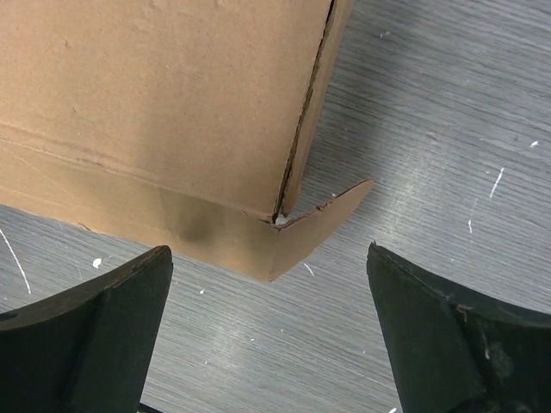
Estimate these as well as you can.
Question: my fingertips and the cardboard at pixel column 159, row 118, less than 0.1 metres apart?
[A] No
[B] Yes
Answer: B

